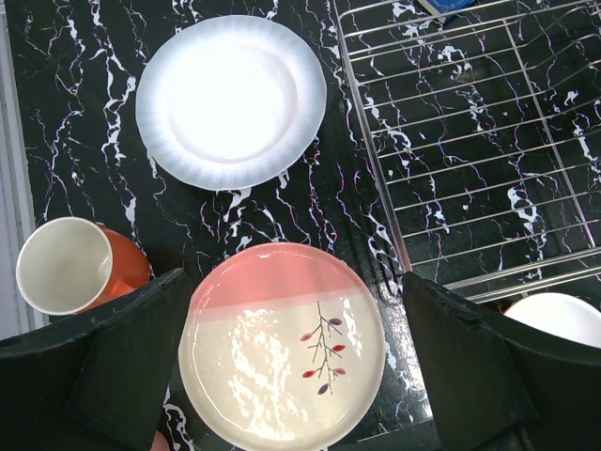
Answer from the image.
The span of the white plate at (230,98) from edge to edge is 20.9 centimeters.
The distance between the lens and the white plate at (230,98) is 42.4 centimeters.
